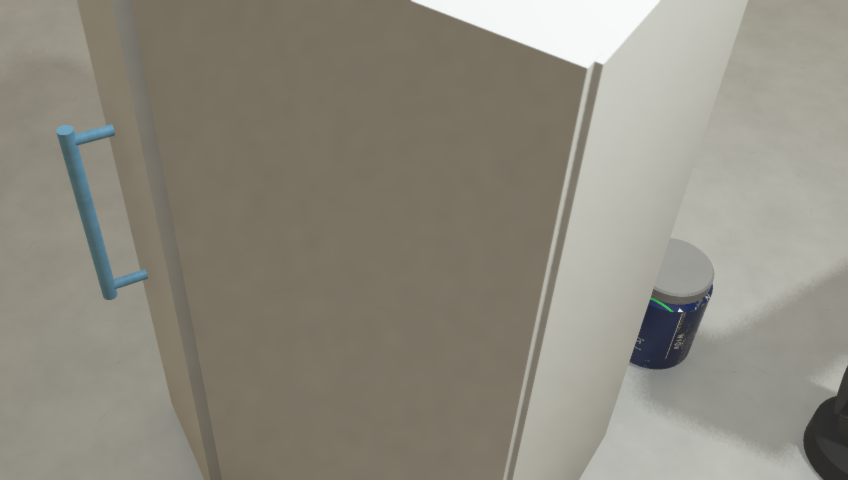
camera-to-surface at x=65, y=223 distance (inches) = 42.5
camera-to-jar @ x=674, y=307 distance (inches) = 35.6
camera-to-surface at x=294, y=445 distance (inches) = 27.1
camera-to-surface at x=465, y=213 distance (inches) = 17.4
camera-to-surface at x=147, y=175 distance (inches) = 22.3
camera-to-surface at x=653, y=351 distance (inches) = 37.4
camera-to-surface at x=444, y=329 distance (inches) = 19.9
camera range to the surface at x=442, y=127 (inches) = 16.4
